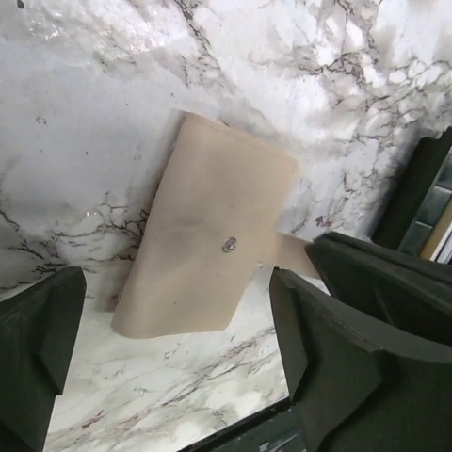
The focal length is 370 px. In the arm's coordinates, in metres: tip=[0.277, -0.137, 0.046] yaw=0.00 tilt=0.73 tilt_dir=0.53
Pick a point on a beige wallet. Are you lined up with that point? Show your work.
Beige wallet: pixel (226, 183)
Where the gripper would land if it went straight down: (143, 249)
Error right in the picture ≈ 0.042 m
Error up in the picture ≈ 0.024 m
Picture right, in the arm's axes = (cos(yaw), sin(yaw)) = (cos(0.00), sin(0.00)) = (1.000, 0.000)
Picture up, in the arm's axes = (-sin(yaw), cos(yaw)) = (0.000, 1.000)
Move = error right × picture right + error up × picture up = 0.042 × (1.000, 0.000) + 0.024 × (0.000, 1.000) = (0.042, 0.024) m
Goal = tip + move = (0.277, -0.137) + (0.042, 0.024) = (0.319, -0.113) m
Distance to move = √(0.042² + 0.024²) = 0.048 m
Lined up (within 0.02 m)? 0.048 ≥ 0.02, so no
